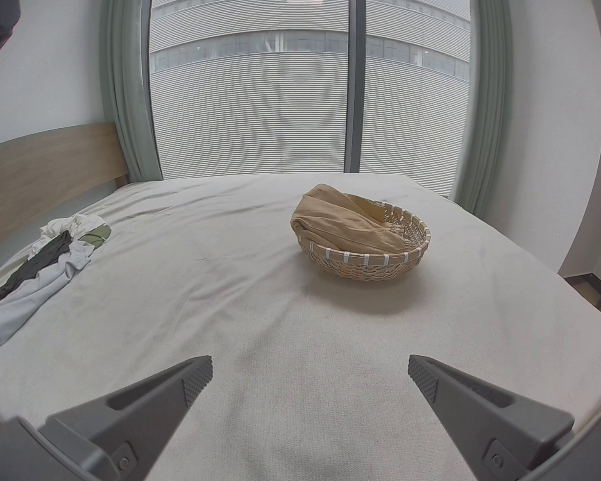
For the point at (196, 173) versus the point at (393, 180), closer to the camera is the point at (393, 180).
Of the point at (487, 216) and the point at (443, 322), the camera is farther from the point at (487, 216).
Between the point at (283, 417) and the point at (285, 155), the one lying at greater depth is the point at (285, 155).
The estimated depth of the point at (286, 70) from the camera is 1149 millimeters.
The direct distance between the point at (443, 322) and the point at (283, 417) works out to 264 millimeters.
